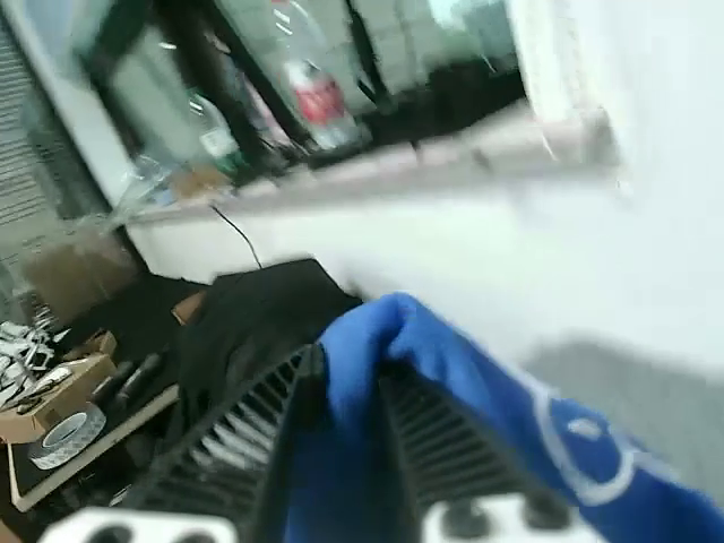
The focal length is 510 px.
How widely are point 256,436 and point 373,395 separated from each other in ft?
0.102

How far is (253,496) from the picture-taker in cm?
8.4

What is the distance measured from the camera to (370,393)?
119 mm

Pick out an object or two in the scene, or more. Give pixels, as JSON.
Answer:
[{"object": "blue shirt", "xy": [453, 385]}]

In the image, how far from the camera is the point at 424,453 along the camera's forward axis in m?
0.093

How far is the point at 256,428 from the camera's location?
3.99 inches

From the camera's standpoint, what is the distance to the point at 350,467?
11.9 cm

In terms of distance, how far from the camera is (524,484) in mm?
82

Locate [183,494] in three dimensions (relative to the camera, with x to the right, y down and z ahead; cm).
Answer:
(-2.7, 3.7, 8.4)

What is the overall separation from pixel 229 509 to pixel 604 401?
478 mm

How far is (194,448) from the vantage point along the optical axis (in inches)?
3.73

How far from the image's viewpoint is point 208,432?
0.099 m

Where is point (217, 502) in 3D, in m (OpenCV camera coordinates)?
(-0.021, 0.037, 0.082)
